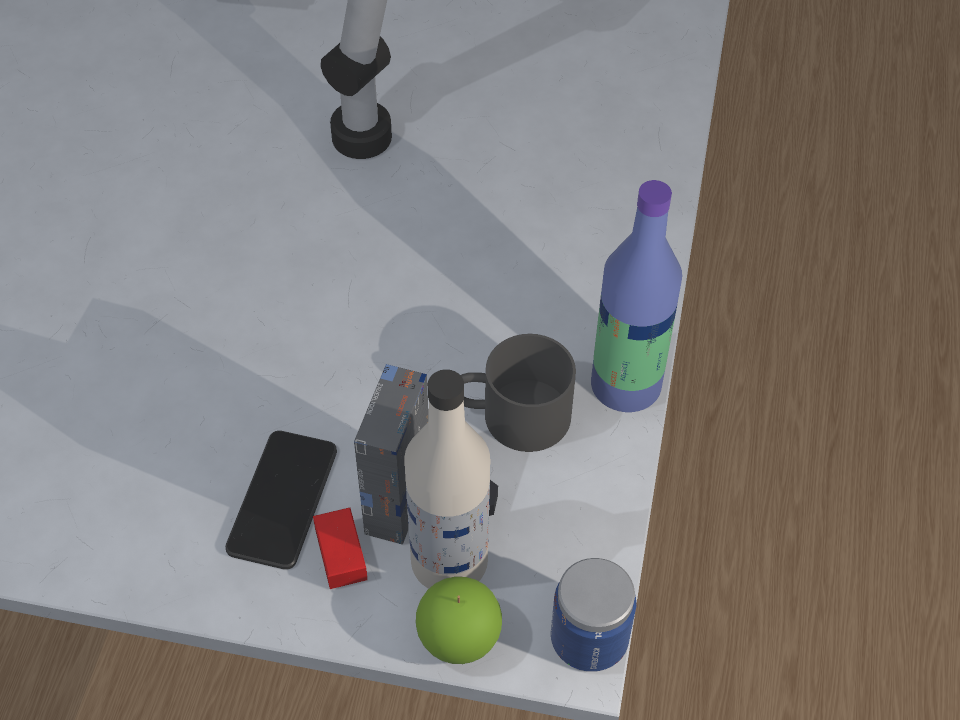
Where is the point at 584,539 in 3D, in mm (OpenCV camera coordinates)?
(104, 179, 1477)

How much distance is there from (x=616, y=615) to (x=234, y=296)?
596 mm

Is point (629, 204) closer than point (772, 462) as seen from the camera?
Yes

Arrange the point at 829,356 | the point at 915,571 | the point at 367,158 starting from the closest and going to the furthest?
the point at 367,158, the point at 915,571, the point at 829,356

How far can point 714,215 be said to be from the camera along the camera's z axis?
286.9cm

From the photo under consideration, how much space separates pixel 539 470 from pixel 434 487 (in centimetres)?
25.7

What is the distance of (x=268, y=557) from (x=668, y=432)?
4.080ft

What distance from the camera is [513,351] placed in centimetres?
153.8

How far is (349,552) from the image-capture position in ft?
4.708

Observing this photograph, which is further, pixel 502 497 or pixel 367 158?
pixel 367 158

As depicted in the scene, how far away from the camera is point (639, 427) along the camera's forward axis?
1556mm

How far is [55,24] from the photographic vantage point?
1.914 metres

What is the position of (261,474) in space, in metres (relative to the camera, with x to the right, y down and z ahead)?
(-0.222, 0.116, 1.509)

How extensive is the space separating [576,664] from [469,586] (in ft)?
0.412

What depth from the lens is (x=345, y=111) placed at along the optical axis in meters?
1.739

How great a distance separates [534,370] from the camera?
1.570 m

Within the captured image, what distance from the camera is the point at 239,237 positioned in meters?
1.705
